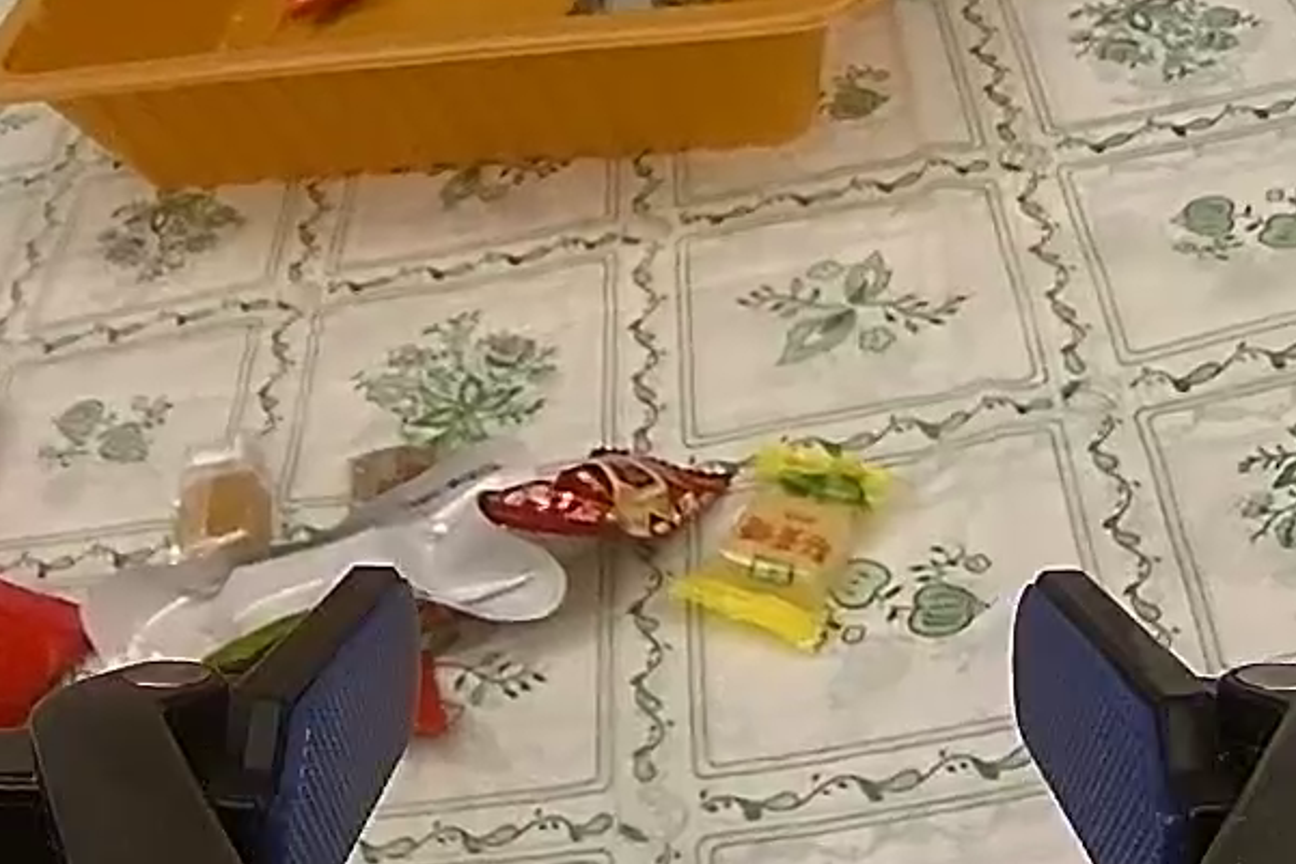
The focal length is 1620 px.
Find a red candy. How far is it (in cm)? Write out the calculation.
Location: (604, 500)
Edge pixels: (499, 489), (714, 502)
Size in pixels = sqrt((714 - 499)**2 + (502 - 489)**2) = 215 px
Actual size ~ 4.7 cm
Depth = focal length * actual size / size in pixels = 1620 * 4.7 / 215 = 35.4 cm
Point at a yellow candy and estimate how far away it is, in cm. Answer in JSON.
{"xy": [788, 544], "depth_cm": 32.4}
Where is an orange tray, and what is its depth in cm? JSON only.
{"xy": [378, 108], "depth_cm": 43.9}
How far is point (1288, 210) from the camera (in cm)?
38.0
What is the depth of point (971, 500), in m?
0.336
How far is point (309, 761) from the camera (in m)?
0.094
